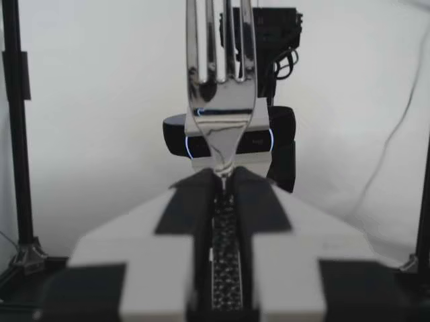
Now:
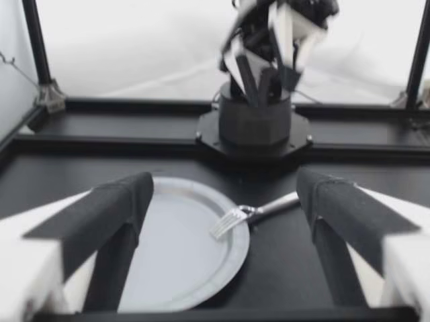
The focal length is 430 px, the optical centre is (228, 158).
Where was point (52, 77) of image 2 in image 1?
[34, 236]
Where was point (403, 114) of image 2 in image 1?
[416, 278]
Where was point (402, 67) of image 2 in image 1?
[408, 227]
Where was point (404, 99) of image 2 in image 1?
[415, 263]
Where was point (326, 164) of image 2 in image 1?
out of view
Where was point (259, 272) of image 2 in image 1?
out of view
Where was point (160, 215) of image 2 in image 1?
out of view
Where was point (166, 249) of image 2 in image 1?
out of view
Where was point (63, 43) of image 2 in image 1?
[52, 199]
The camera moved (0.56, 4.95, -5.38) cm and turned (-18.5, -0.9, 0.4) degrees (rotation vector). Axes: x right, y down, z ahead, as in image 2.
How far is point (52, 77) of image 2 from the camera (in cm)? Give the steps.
Match in image 1: (34, 236)
Lens distortion: small
Without the rotation = (34, 236) rotated by (18.5, 0.9, -0.4) degrees = (43, 97)
Shift in y = 97 - 77 = 20 px
Pixels from centre = 97 - 158 = -61 px
Depth = (focal length · move down - pixels from centre · move ahead) / shift = (430 · 4.95 - (-61) · (-5.38)) / 20 = (2128.5 - 328.18) / 20 = 1800.32 / 20 = 90.0 cm
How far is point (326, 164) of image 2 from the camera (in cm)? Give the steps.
Match in image 1: out of view, so can't triangulate
Depth by eye ≈ 70.9 cm
